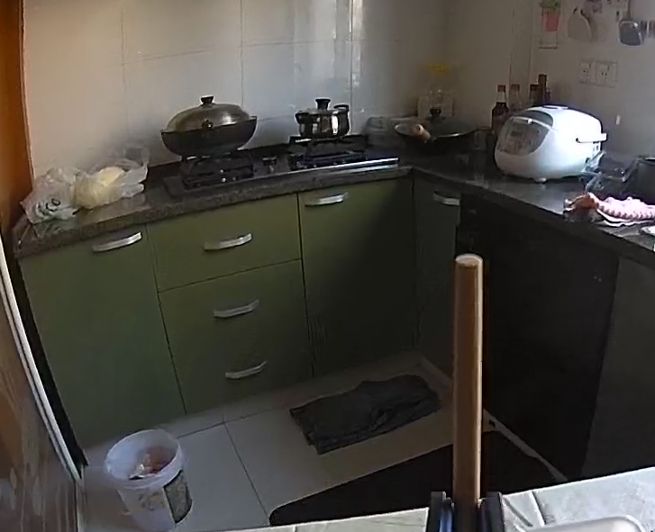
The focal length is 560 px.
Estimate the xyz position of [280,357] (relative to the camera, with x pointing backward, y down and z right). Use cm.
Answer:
(-185.4, 30.2, -16.1)

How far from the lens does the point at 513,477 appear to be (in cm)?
140.1

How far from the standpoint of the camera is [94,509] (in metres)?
1.477

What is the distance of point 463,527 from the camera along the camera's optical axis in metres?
0.111

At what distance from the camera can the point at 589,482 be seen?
0.496 m

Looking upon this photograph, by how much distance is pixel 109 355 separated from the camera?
1.615 m

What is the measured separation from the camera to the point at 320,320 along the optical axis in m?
1.863

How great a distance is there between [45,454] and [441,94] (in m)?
1.914

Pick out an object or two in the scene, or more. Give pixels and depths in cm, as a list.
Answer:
- white bucket [148,471]: 148.5 cm
- light wooden chopstick [468,417]: 12.2 cm

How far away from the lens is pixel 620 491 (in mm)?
473

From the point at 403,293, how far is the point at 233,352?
0.621 metres

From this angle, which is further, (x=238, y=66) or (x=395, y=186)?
(x=238, y=66)

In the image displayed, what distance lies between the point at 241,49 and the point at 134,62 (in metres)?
0.405

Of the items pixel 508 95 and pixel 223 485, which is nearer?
pixel 223 485

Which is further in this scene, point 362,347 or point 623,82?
point 362,347

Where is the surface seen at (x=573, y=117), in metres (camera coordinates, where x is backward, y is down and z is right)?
(-1.471, -0.460, 0.683)

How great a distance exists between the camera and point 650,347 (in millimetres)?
977

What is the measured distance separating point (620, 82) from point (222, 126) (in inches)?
49.53
